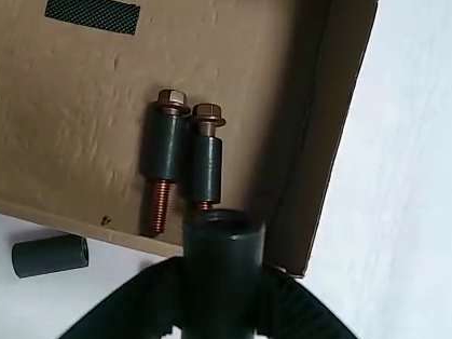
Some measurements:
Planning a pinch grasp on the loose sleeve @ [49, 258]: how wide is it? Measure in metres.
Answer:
0.017 metres
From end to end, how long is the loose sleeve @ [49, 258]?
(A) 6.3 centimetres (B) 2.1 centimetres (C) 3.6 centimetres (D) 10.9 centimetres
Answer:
C
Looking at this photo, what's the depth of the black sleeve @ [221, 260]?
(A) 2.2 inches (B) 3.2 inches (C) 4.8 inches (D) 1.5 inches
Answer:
C
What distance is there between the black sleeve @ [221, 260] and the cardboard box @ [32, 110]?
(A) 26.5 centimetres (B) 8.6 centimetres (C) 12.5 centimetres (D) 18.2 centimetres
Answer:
D
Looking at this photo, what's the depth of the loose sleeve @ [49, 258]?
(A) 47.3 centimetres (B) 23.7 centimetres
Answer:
B
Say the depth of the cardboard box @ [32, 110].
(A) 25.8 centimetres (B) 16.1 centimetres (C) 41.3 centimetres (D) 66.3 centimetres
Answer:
A
